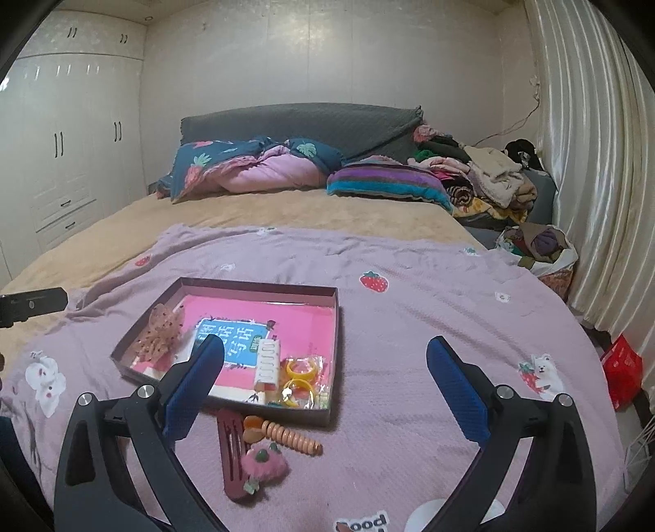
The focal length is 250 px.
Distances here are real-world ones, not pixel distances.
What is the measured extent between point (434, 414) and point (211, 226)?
832 millimetres

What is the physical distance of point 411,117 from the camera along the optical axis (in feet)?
5.647

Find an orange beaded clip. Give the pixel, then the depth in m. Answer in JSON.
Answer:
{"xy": [286, 435], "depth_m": 0.208}

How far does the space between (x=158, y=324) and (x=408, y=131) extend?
2.095 m

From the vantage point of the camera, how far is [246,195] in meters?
1.248

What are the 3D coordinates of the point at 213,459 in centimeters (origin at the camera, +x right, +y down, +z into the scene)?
(-11.4, 19.5, 18.2)

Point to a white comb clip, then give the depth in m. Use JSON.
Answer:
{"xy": [268, 361], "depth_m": 0.269}

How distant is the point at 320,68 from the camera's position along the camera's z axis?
1.701m

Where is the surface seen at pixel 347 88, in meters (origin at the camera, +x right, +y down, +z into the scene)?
(0.193, -1.570, 1.771)

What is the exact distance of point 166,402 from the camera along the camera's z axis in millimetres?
60

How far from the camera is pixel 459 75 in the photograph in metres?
1.522

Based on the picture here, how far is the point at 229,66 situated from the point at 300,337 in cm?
257.5

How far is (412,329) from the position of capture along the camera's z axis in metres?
0.364

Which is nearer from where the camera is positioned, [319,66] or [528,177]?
[528,177]

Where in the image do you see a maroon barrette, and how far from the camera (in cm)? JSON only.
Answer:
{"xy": [229, 446], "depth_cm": 19.5}

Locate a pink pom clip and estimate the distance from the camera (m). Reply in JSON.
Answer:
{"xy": [264, 464], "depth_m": 0.167}

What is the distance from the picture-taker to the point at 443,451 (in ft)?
0.615

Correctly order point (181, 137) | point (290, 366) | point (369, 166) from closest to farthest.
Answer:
point (290, 366), point (369, 166), point (181, 137)

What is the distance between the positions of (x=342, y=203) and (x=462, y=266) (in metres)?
0.634

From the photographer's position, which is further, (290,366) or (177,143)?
(177,143)

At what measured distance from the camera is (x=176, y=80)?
169.9cm
